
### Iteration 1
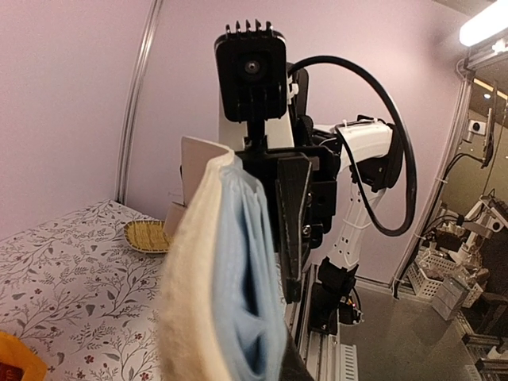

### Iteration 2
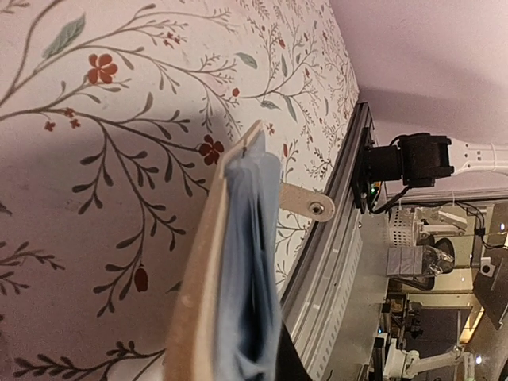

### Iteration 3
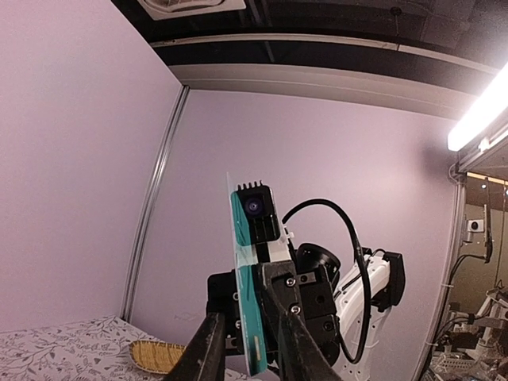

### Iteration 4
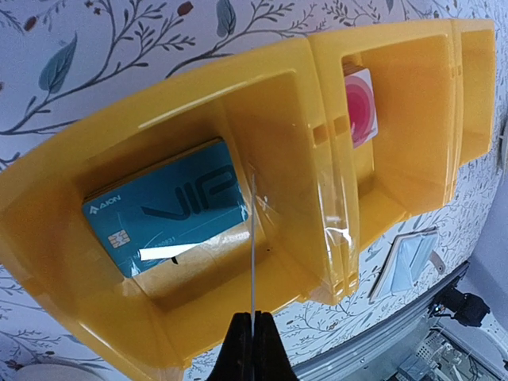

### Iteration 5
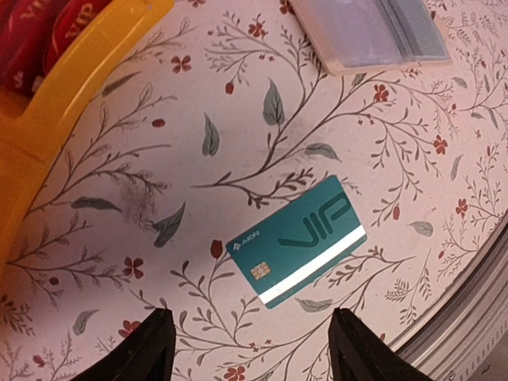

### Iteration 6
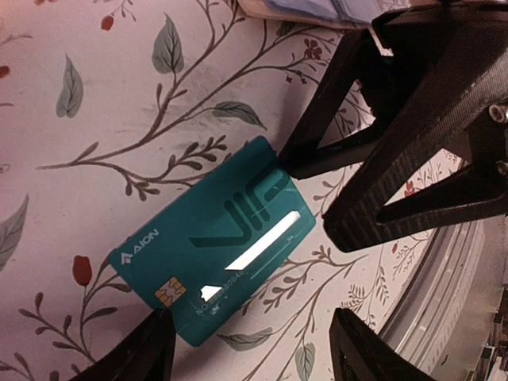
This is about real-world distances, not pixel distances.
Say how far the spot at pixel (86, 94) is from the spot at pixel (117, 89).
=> 1.3 centimetres.
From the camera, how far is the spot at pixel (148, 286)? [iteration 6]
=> 9.3 centimetres.
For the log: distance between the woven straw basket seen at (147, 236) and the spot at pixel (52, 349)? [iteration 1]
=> 44.5 centimetres.
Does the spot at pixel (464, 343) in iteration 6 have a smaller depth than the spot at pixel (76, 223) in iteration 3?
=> Yes.
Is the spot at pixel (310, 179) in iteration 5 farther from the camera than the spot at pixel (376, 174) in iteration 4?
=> No.
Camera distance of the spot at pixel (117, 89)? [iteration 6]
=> 9.2 centimetres.
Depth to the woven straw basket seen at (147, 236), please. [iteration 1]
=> 73.2 centimetres.
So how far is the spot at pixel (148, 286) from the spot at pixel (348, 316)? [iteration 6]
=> 7.4 centimetres.
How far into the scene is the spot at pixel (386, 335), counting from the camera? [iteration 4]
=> 48.1 centimetres.
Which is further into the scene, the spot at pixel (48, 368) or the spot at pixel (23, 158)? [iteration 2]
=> The spot at pixel (23, 158).
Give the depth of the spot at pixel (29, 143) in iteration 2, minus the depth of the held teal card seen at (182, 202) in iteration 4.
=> -7.4 centimetres.
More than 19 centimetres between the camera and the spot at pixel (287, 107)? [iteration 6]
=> No.
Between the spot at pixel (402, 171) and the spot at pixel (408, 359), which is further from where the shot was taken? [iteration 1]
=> The spot at pixel (402, 171).
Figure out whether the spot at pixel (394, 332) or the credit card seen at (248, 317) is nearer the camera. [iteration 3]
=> The credit card seen at (248, 317).
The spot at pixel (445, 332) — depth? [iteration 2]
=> 247.2 centimetres.
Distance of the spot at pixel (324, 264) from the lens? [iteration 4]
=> 12.7 centimetres.
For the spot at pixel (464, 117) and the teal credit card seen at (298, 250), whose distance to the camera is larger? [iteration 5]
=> The spot at pixel (464, 117).
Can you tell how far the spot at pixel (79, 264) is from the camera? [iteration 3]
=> 67.7 centimetres.
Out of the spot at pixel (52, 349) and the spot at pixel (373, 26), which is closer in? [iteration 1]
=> The spot at pixel (52, 349).
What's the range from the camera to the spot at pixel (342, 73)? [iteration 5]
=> 17.1 centimetres.
